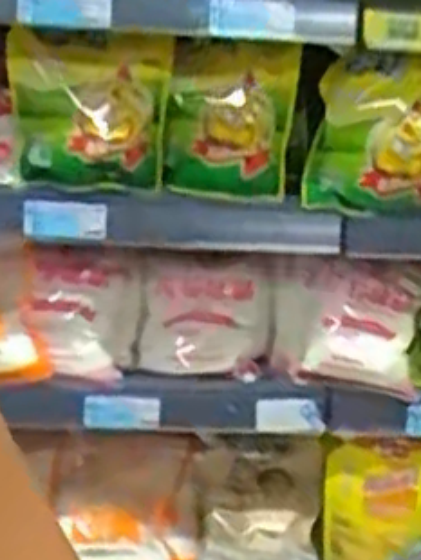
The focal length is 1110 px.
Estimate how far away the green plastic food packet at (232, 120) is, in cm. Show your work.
Opposite edges: (232, 39), (232, 200)
Real size ~ 16.4 cm
Size in the image = 200 - 39 = 161 px
Distance from the camera = focal length * real size / size in the image = 1110 * 16.4 / 161 = 113.1 cm
